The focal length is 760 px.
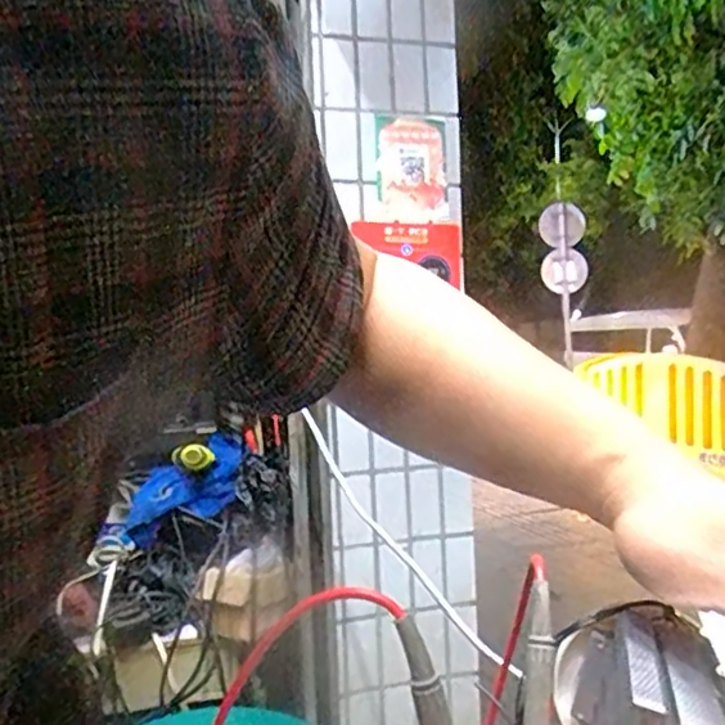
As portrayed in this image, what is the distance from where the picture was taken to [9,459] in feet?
1.05

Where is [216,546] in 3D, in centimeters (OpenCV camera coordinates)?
(-21.5, 27.1, 112.0)

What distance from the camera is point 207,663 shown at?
1071 mm

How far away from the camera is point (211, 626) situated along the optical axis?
1.07 metres

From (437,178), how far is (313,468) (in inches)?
18.02

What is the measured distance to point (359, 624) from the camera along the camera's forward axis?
1104 mm

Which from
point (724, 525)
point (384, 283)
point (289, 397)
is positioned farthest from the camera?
point (384, 283)

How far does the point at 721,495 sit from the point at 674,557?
32mm

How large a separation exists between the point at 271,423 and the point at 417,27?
2.040 feet

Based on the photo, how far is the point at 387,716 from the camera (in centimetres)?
110.3

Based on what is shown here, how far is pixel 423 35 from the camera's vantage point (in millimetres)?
1123

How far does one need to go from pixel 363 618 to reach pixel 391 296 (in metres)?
0.78

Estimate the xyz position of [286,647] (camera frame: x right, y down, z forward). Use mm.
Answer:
(-108, 403, 1077)

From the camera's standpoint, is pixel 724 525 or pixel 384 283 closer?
pixel 724 525

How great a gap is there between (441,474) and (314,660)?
31.6 centimetres

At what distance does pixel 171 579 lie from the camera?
3.654 feet

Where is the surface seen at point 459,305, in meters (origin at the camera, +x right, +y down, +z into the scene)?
(0.057, -0.034, 0.449)

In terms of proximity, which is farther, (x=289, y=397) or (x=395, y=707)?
(x=395, y=707)

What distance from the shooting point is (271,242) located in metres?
0.32

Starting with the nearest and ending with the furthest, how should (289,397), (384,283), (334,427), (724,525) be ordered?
(724,525) → (289,397) → (384,283) → (334,427)

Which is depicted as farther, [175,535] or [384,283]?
[175,535]

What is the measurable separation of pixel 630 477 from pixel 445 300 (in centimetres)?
16.1

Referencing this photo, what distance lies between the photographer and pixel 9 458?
0.32m
